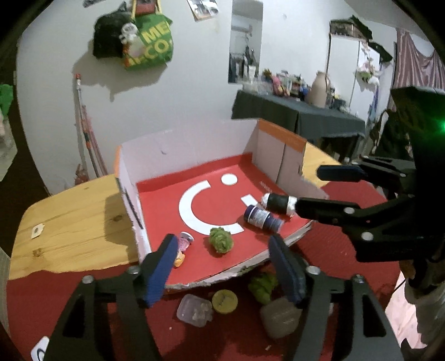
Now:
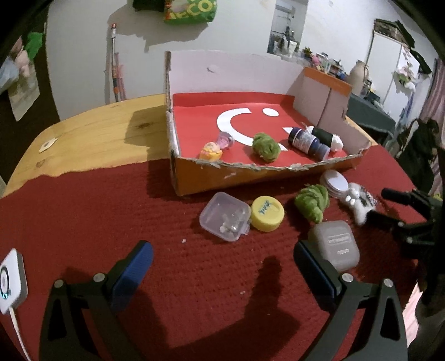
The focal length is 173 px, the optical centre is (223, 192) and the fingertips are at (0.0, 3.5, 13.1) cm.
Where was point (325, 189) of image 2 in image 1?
[272, 275]
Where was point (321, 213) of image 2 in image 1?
[268, 296]
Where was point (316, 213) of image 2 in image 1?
[263, 297]
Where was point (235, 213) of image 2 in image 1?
[200, 308]
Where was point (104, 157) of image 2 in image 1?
[92, 257]
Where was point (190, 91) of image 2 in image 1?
[150, 176]
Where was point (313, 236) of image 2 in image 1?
[262, 316]
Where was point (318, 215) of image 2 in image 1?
[265, 298]
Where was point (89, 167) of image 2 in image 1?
[82, 267]
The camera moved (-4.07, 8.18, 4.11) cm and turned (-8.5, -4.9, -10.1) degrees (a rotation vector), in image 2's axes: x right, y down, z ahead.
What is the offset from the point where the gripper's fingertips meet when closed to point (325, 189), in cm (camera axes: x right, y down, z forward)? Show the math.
In image 1: (272, 275)
Lens distortion: too large to triangulate
Depth by eye ≈ 14.6 cm
Right of the camera ≈ 9.8 cm
Down from the camera ≈ -0.3 cm
Offset = (right, down, depth) − fingertips = (9.8, -0.3, 14.6) − (0.0, 3.5, 13.1) = (9.8, -3.8, 1.5) cm
If I closed now, would that point be between the fingertips? no
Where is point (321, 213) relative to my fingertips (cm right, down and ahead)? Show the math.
In image 1: (268, 296)
Lens distortion: too large to triangulate
Depth by eye ≈ 13.6 cm
Right of the camera ≈ 8.7 cm
Down from the camera ≈ 1.9 cm
Offset = (right, down, depth) − fingertips = (8.7, 1.9, 13.6) − (0.0, 3.5, 13.1) = (8.7, -1.6, 0.5) cm
If I closed now, would that point be between the fingertips? no
